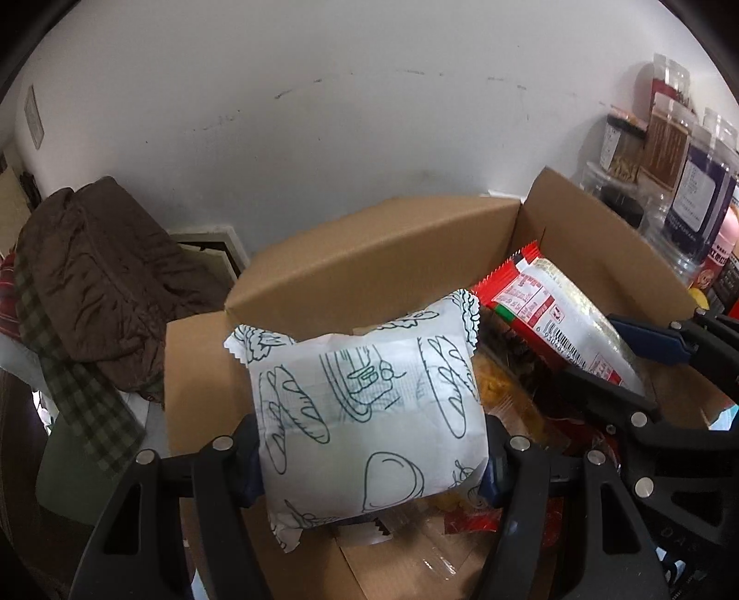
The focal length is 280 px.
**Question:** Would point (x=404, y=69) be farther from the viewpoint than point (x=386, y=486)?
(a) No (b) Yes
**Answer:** b

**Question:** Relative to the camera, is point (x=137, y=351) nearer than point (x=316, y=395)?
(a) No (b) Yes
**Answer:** a

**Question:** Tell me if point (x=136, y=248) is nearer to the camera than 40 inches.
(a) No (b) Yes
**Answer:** b

